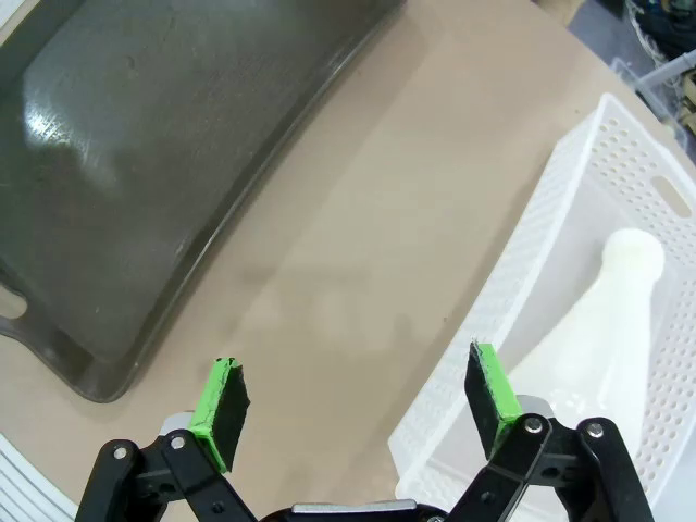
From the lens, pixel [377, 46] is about 0.268 meters away.
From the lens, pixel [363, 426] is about 0.242 meters away.
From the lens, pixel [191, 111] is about 0.238 meters away.
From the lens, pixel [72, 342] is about 0.216 meters away.
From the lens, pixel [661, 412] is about 0.236 meters away.
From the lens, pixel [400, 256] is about 0.255 meters away.
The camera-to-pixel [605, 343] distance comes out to 0.200 meters.
